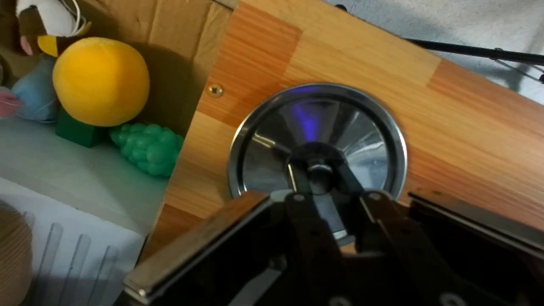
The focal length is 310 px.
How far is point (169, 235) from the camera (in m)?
0.199
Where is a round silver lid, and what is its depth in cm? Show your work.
Location: (324, 113)
Opposite edges: (234, 139), (403, 141)
Apparent span = √((403 - 234)² + (141 - 139)²) = 169 px
Real span ≈ 9.6 cm
Depth = focal length · real span / apparent span = 310 · 9.6 / 169 = 17.6 cm
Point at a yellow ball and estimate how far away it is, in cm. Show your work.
Location: (100, 73)
Opposite edges: (94, 125), (107, 39)
Apparent span = √((107 - 94)² + (125 - 39)²) = 87 px
Real span ≈ 6.4 cm
Depth = focal length · real span / apparent span = 310 · 6.4 / 87 = 22.8 cm
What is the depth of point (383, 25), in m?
0.727
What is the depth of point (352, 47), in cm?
16.9
